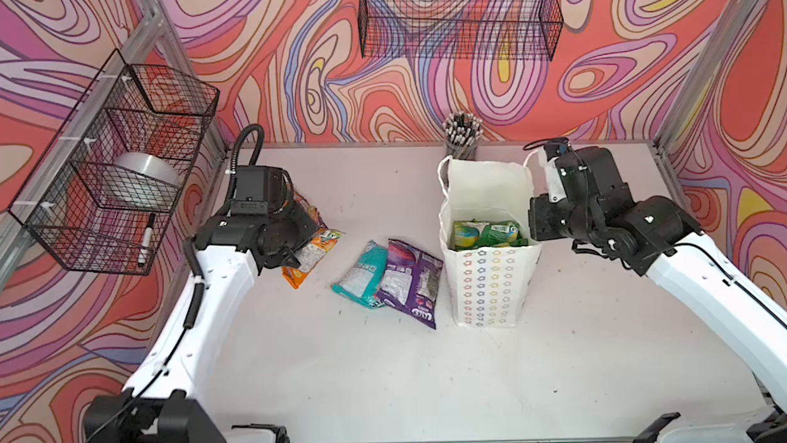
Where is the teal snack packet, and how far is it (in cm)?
(363, 284), 93.1 cm
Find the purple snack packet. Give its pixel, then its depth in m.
(411, 276), 0.923 m
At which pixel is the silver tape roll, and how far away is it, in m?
(136, 179), 0.711 m
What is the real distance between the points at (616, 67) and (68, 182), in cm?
112.2
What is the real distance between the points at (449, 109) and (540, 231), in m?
0.607
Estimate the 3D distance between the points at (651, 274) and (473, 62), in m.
0.728
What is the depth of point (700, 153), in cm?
113.6
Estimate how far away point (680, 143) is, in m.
1.220
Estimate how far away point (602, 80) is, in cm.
114.6
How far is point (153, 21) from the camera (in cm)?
94.4
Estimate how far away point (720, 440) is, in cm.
53.5
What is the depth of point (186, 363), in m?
0.432
